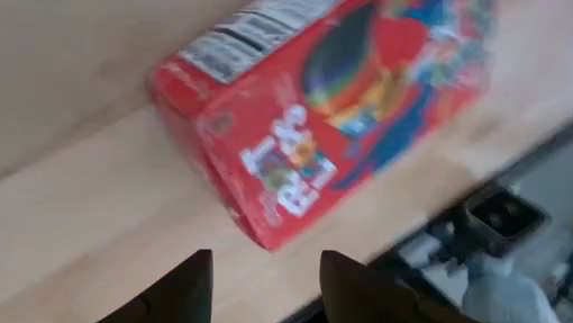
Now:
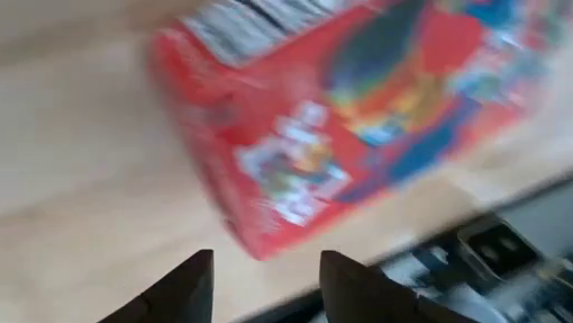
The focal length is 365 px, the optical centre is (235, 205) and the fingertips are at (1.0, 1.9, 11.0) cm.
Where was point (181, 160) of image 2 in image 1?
[198, 187]
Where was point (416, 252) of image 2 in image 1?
[428, 229]
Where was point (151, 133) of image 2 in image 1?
[170, 170]
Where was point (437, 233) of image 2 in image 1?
[445, 208]
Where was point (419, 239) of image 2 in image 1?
[427, 216]
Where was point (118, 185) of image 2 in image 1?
[153, 218]
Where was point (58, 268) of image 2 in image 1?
[115, 296]
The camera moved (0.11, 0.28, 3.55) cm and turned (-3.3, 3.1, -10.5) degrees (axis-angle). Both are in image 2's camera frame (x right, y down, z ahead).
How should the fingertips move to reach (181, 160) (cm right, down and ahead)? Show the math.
In image 1: (198, 187)
Lens distortion: small
Corrected for the turn = (198, 187) rotated by (3.3, -3.1, 10.5) degrees = (184, 157)
Shift in x = 184 - 181 = 3 px, too small to triangulate
Depth by eye ~ 14.4 cm
Right of the camera = (x - centre x) * depth / focal length = (181 - 235) * 14.4 / 365 = -2.1 cm
Down from the camera = (y - centre y) * depth / focal length = (160 - 205) * 14.4 / 365 = -1.8 cm
From the fingertips = (right, down, depth) - fingertips = (-2.1, -1.8, 14.4) - (1.0, 1.9, 11.0) = (-3.1, -3.7, 3.4) cm
Between the fingers? no
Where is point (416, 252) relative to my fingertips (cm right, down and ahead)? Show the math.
In image 1: (428, 229)
Lens distortion: small
Corrected for the turn = (428, 229) rotated by (3.3, -3.1, 10.5) degrees = (397, 240)
Shift in x = 397 - 416 = -19 px
Pixels from centre = 397 - 235 = 162 px
Depth = (focal length * move right - pixels from centre * move ahead) / shift = (365 * 0.11 - 162 * 3.55) / (-19) = (40.15 - 575.1) / (-19) = -534.95 / (-19) = 28.2 cm
Right of the camera = (x - centre x) * depth / focal length = (416 - 235) * 28.2 / 365 = 14.0 cm
Down from the camera = (y - centre y) * depth / focal length = (252 - 205) * 28.2 / 365 = 3.6 cm
From the fingertips = (right, down, depth) - fingertips = (14.0, 3.6, 28.2) - (1.0, 1.9, 11.0) = (13.0, 1.7, 17.2) cm
Between the fingers? no
